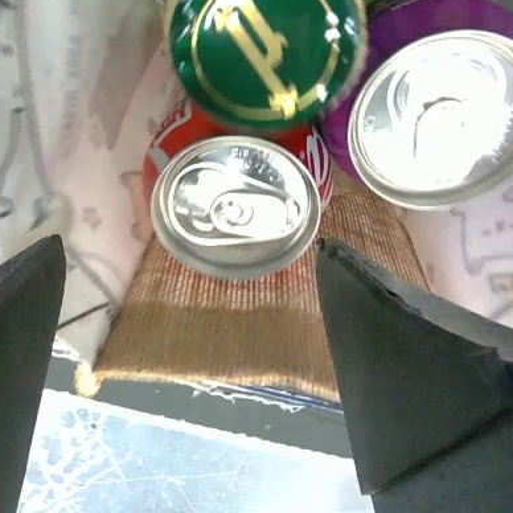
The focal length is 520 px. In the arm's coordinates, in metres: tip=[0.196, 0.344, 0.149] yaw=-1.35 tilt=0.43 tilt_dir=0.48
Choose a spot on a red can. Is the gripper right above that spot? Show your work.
Red can: pixel (236, 208)
Going straight down, the gripper lands at: (197, 219)
Offset right in the image: about 0.012 m
Offset up in the image: about 0.004 m
Image right, in the arm's axes = (cos(yaw), sin(yaw)) = (cos(-1.35), sin(-1.35)) = (0.219, -0.976)
Image up, in the arm's axes = (-sin(yaw), cos(yaw)) = (0.976, 0.219)
Move = offset right * image right + offset up * image up = 0.012 * (0.219, -0.976) + 0.004 * (0.976, 0.219) = (0.007, -0.011) m
New position = tip + move = (0.196, 0.344) + (0.007, -0.011) = (0.203, 0.333) m
Distance to move = sqrt(0.007^2 + (-0.011)^2) = 0.013 m
Lined up (within 0.02 m)? 0.013 < 0.02, so yes
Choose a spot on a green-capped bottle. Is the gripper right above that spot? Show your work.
Green-capped bottle: pixel (269, 37)
Going straight down, the gripper lands at: (197, 219)
Offset right in the image: about 0.018 m
Offset up in the image: about 0.071 m
Image right, in the arm's axes = (cos(yaw), sin(yaw)) = (cos(-1.35), sin(-1.35)) = (0.219, -0.976)
Image up, in the arm's axes = (-sin(yaw), cos(yaw)) = (0.976, 0.219)
Move = offset right * image right + offset up * image up = 0.018 * (0.219, -0.976) + 0.071 * (0.976, 0.219) = (0.073, -0.002) m
New position = tip + move = (0.196, 0.344) + (0.073, -0.002) = (0.269, 0.342) m
Distance to move = sqrt(0.073^2 + (-0.002)^2) = 0.073 m
Lined up (within 0.02 m)? 0.073 >= 0.02, so no
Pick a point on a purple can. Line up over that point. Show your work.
Purple can: pixel (447, 117)
Going straight down, the gripper lands at: (197, 219)
Offset right in the image: about 0.071 m
Offset up in the image: about 0.036 m
Image right, in the arm's axes = (cos(yaw), sin(yaw)) = (cos(-1.35), sin(-1.35)) = (0.219, -0.976)
Image up, in the arm's axes = (-sin(yaw), cos(yaw)) = (0.976, 0.219)
Move = offset right * image right + offset up * image up = 0.071 * (0.219, -0.976) + 0.036 * (0.976, 0.219) = (0.051, -0.061) m
New position = tip + move = (0.196, 0.344) + (0.051, -0.061) = (0.247, 0.283) m
Distance to move = sqrt(0.051^2 + (-0.061)^2) = 0.080 m
Lined up already (within 0.02 m)? 0.080 >= 0.02, so no
